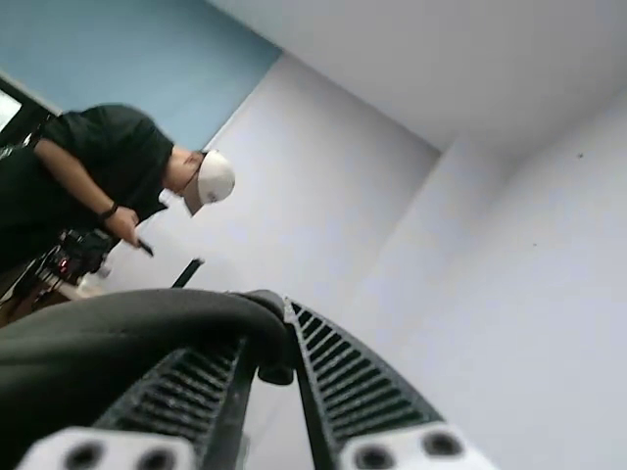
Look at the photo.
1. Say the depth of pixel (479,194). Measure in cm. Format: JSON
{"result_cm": 213.3}
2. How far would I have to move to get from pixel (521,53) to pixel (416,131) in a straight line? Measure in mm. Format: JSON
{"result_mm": 724}
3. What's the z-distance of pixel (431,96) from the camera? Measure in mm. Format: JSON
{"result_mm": 2163}
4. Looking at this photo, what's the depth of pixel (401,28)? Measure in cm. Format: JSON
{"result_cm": 196.6}
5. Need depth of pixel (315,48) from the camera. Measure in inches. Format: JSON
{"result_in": 92.1}
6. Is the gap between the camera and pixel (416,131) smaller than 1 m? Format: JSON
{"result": false}
